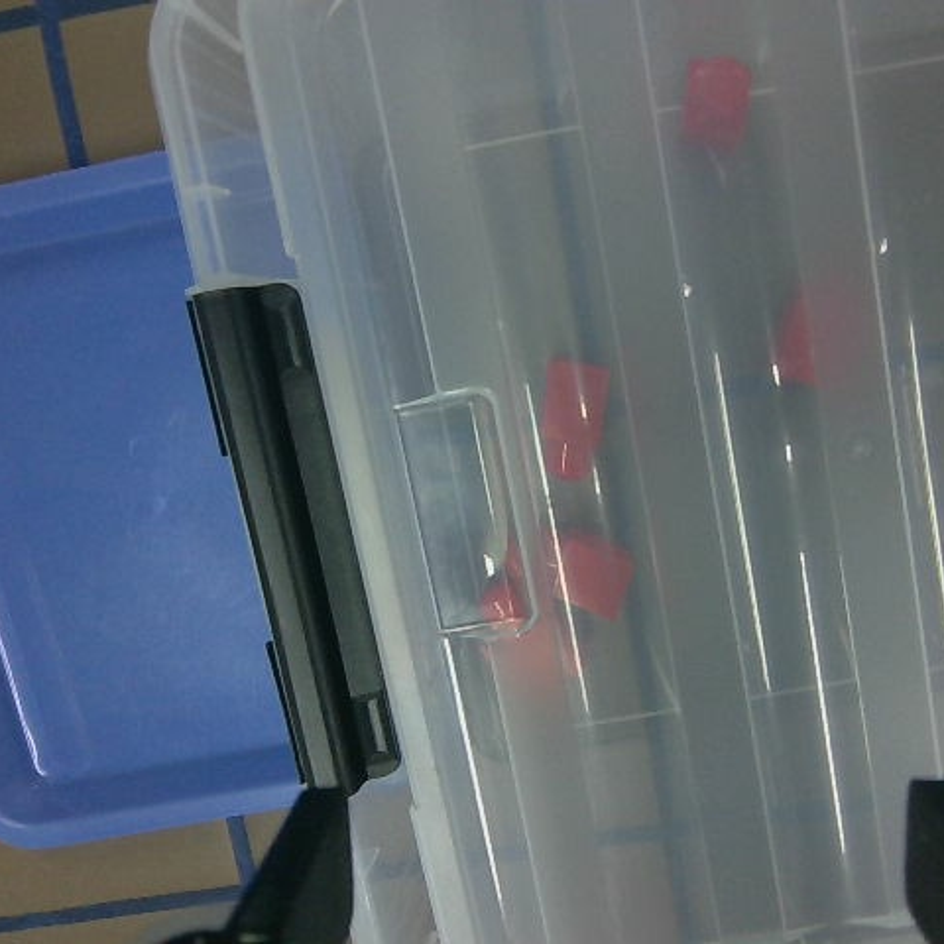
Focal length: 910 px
Operator: In the end effector's frame, what displacement reaches the latch seen at [294, 551]?
Robot: Left: 10.0 centimetres, up: 1.6 centimetres and forward: 14.6 centimetres
